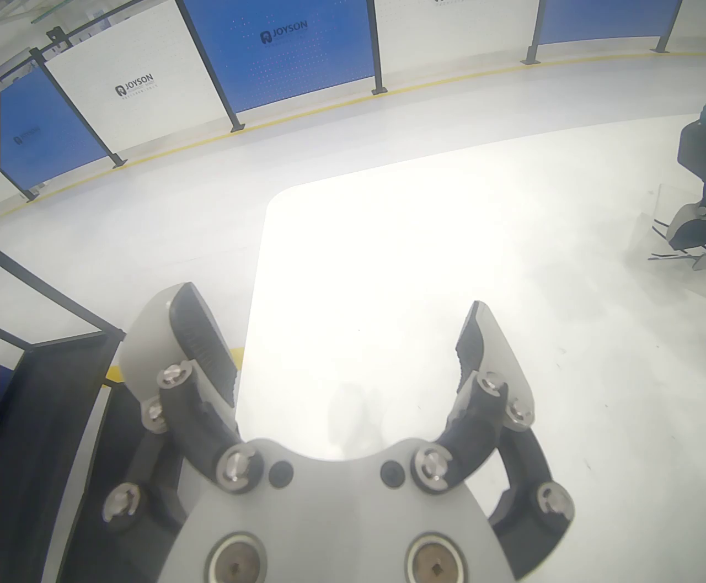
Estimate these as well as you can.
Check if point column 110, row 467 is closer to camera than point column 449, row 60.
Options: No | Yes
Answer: Yes
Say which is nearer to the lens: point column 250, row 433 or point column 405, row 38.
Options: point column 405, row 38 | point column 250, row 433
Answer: point column 250, row 433
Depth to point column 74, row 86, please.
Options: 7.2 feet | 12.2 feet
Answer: 7.2 feet
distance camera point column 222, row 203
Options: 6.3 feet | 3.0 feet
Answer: 6.3 feet
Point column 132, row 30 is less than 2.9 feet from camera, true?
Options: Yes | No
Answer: No
